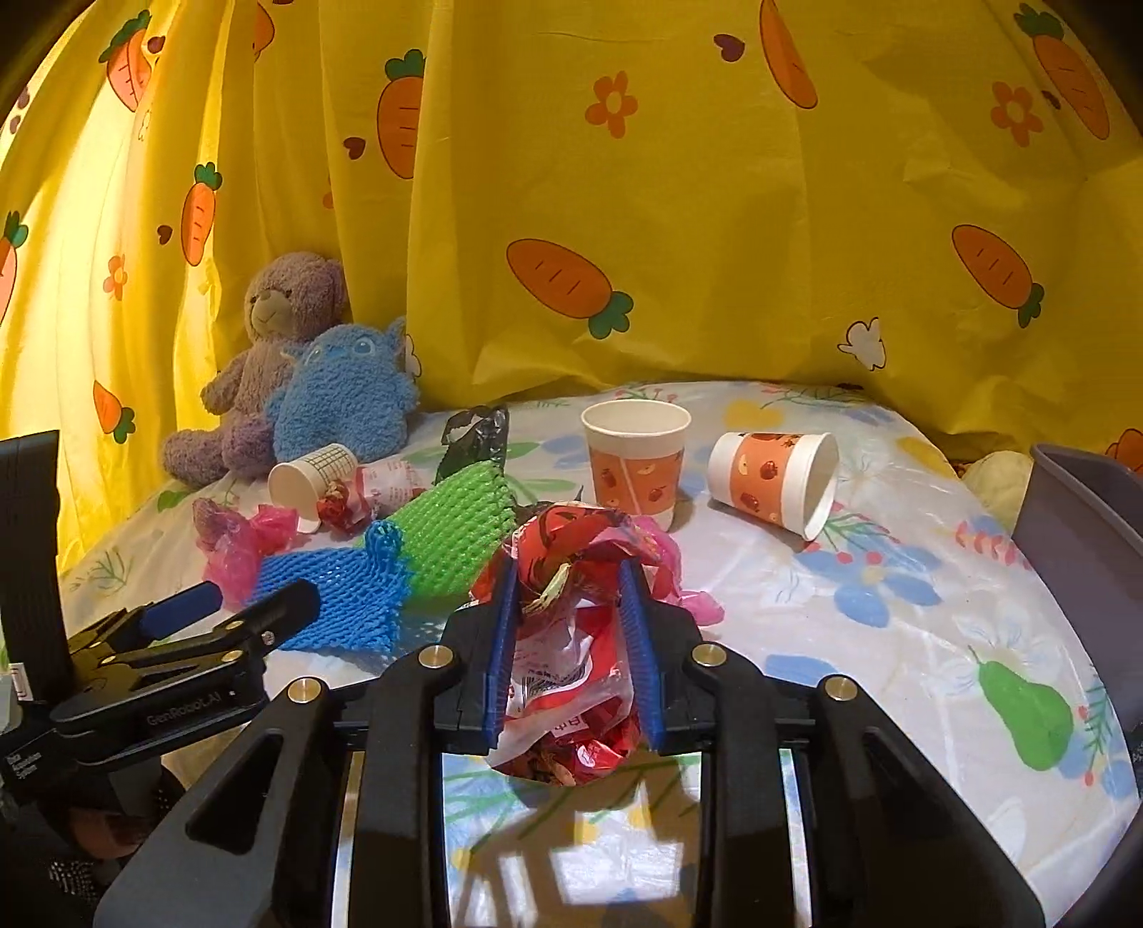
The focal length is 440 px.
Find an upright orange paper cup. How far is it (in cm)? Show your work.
Position in the image: (634, 457)
Opposite edges: (588, 448), (681, 465)
Size in pixels = √((681 - 588)² + (465 - 448)²) = 95 px
Real size ≈ 5.9 cm
Distance = focal length × real size / size in pixels = 440 × 5.9 / 95 = 27.3 cm
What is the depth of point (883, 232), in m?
0.33
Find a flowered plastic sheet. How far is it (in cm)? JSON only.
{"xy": [894, 643], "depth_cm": 17.5}
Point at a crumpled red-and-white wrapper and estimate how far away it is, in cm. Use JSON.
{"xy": [572, 643], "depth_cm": 11.6}
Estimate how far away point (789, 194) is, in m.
0.30
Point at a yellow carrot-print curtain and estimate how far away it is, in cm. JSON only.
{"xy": [715, 215], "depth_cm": 35.5}
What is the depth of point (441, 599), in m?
0.22
